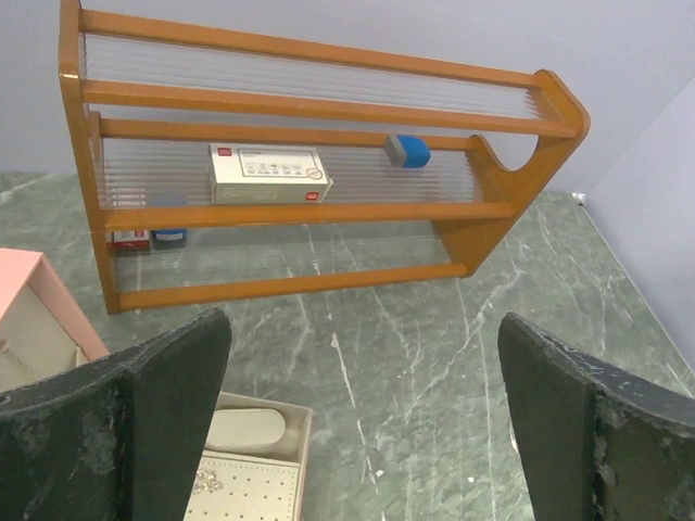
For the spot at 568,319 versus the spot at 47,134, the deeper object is the spot at 568,319.
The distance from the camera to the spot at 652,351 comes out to 74.9 cm.
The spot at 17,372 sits 30.7 cm from the camera.
